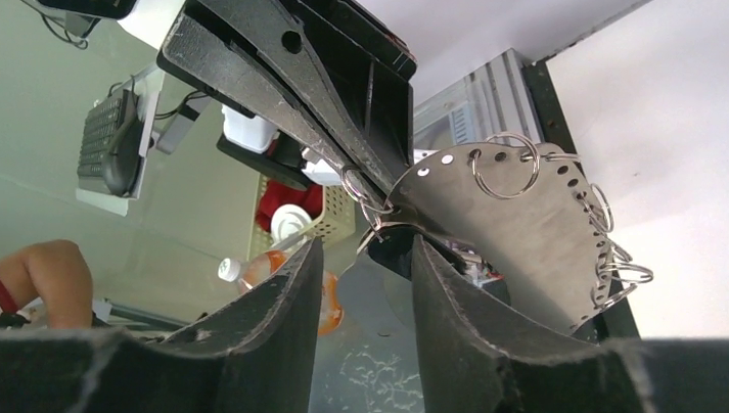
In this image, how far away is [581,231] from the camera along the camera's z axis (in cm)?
17.2

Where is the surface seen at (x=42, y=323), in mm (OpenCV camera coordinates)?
(-605, 220, 832)

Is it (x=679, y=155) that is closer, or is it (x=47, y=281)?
(x=679, y=155)

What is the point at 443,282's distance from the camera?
4.03 inches

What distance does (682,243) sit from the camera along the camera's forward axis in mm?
418

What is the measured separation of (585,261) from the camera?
0.574ft

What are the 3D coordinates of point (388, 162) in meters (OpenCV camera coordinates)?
(0.009, -0.018, 0.175)

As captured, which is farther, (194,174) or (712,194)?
(194,174)

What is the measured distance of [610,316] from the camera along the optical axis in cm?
44.0

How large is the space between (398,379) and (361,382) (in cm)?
6.6

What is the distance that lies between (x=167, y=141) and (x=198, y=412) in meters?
0.76

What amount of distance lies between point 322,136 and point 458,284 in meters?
0.09

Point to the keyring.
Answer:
[507, 195]

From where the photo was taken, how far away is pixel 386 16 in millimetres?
642

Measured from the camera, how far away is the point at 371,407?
1.931ft

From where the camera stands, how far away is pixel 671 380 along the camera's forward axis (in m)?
0.03

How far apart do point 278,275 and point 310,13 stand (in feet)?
0.41

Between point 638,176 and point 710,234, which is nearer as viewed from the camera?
point 710,234
